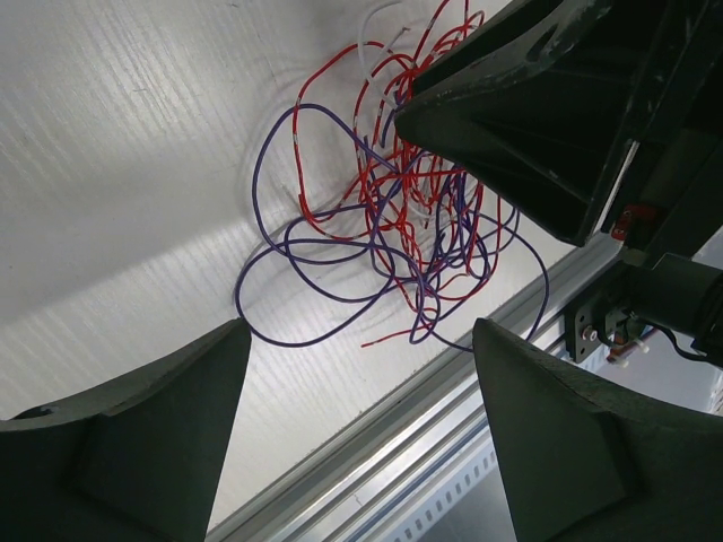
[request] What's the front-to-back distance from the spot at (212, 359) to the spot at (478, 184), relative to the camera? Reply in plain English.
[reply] About 14.2 centimeters.
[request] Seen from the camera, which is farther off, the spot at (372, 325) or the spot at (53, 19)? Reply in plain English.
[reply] My answer is the spot at (372, 325).
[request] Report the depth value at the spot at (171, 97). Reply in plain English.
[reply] I'd estimate 16.2 centimeters.
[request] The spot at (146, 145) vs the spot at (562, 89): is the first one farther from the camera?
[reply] yes
